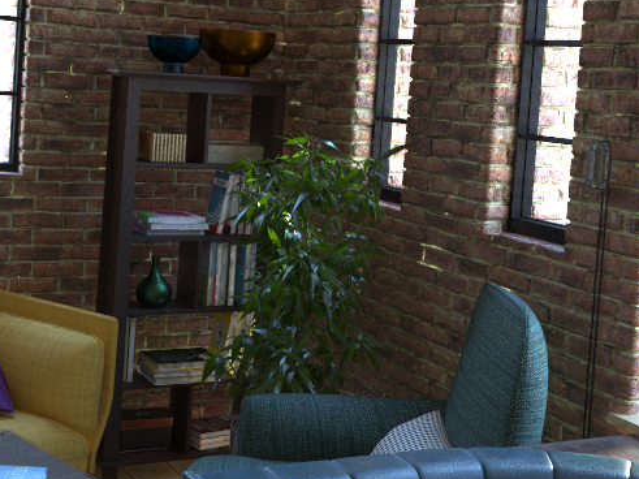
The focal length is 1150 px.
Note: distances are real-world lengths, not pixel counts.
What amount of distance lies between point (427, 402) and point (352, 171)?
0.83 m

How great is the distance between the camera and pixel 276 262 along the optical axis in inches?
153

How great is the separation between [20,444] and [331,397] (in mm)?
976

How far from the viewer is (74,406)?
419cm

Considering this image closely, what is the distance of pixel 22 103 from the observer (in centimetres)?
468

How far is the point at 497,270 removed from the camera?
12.2 ft

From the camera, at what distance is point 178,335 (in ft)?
16.8

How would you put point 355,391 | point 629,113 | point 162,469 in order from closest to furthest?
point 629,113, point 355,391, point 162,469

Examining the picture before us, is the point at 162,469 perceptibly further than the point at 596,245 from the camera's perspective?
Yes

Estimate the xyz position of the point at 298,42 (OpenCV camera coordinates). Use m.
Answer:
(-0.09, -0.86, 4.98)

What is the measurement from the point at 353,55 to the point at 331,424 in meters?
1.59

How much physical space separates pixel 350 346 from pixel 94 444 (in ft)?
3.54

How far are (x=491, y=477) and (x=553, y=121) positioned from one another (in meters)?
1.38

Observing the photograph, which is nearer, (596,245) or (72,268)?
(596,245)

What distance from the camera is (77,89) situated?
4.72 meters

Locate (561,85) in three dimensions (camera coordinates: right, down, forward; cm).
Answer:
(77, -49, 365)

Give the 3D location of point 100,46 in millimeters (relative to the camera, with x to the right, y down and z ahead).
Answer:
(-916, -808, 4732)

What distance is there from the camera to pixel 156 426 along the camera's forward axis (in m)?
4.83

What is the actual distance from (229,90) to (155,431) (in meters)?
1.44

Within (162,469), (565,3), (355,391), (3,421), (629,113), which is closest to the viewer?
(629,113)

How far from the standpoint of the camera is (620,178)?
10.6 feet

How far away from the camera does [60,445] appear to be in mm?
4149

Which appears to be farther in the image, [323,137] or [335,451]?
[323,137]
